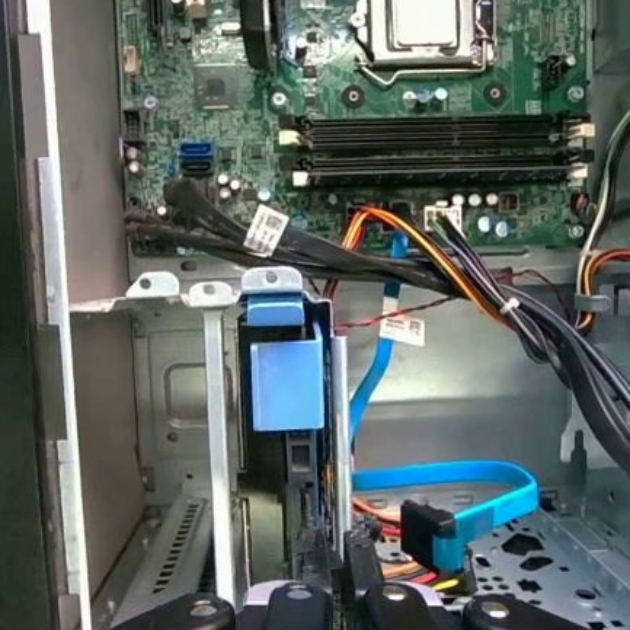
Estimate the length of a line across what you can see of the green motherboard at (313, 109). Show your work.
Real size ≈ 24.2 cm
Opposite edges: (122, 109), (587, 109)
Size in the image = 587 − 122 = 465 px
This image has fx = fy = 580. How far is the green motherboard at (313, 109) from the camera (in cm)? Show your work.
Depth = focal length × real size ÷ size in the image = 580 × 24.2 ÷ 465 = 30.2 cm
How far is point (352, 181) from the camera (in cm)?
28.8
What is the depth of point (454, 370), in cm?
33.1
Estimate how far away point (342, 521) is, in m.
0.182
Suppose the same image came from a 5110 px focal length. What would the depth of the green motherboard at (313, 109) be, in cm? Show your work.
Depth = focal length × real size ÷ size in the image = 5110 × 24.2 ÷ 465 = 265.9 cm
